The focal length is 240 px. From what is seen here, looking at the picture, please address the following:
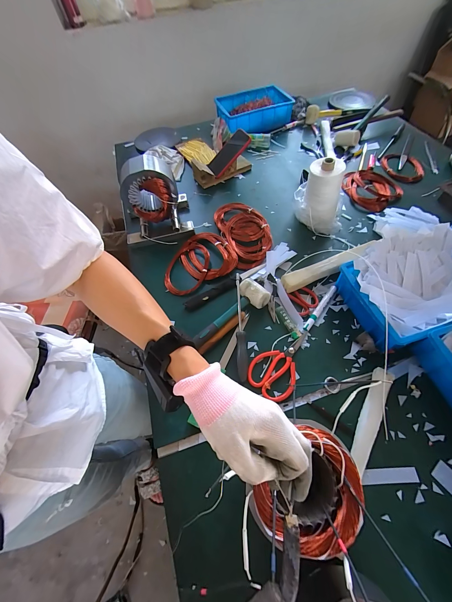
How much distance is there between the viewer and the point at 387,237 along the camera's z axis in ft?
1.705

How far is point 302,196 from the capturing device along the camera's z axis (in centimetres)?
72.1

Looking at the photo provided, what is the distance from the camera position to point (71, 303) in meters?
0.875

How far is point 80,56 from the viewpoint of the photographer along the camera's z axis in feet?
3.314

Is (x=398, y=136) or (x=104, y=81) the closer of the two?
(x=398, y=136)

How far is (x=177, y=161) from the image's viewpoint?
34.85 inches

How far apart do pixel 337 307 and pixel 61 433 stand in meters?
0.570

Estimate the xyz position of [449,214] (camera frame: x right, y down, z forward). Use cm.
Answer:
(65.6, -25.5, 70.3)

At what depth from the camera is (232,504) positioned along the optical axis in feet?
1.225

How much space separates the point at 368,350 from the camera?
500 mm

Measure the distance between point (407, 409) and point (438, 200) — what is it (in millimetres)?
658

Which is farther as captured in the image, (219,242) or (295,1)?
(295,1)

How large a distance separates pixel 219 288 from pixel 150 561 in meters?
1.063

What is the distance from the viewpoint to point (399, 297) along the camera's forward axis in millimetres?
489

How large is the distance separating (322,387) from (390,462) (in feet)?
0.490

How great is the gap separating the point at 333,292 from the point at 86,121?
146.3 cm

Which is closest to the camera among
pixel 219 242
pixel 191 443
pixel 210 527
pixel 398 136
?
pixel 210 527

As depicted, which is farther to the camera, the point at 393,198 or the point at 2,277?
the point at 393,198

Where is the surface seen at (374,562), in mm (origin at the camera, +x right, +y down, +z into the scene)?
(237, 418, 382)

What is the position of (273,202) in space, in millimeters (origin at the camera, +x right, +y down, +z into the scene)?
(149, -312, 759)

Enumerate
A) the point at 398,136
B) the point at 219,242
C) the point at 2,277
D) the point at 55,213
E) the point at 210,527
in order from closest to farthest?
the point at 2,277 → the point at 55,213 → the point at 210,527 → the point at 219,242 → the point at 398,136

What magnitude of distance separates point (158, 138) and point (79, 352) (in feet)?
3.016

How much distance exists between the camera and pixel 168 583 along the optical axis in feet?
2.839
